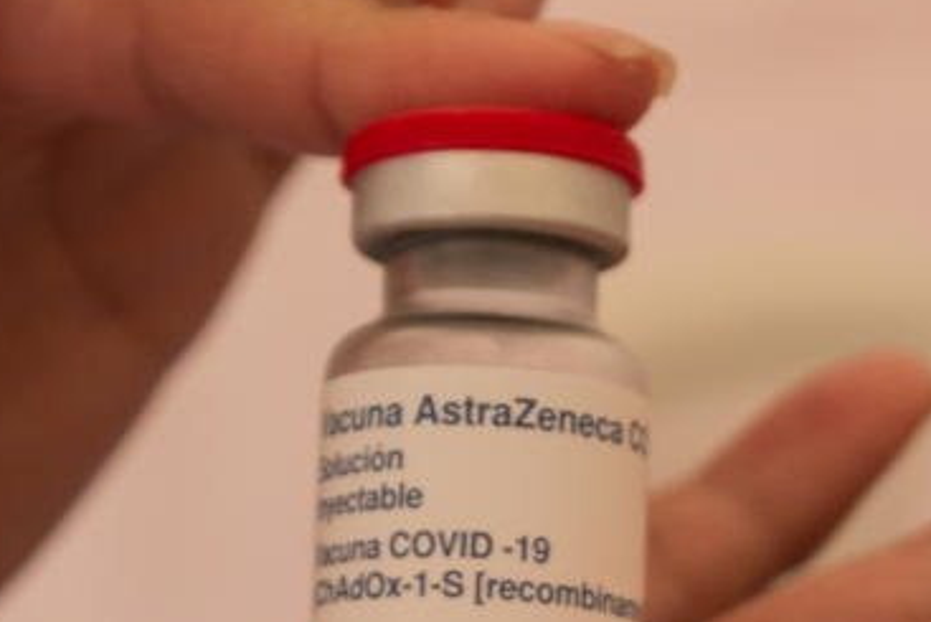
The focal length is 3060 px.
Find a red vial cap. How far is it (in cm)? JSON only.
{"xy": [495, 138], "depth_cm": 21.0}
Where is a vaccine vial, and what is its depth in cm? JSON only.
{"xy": [483, 478], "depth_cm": 20.5}
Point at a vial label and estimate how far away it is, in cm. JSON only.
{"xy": [478, 549], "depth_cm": 20.5}
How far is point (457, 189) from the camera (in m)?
0.209
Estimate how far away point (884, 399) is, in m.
0.271
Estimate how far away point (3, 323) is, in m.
0.279
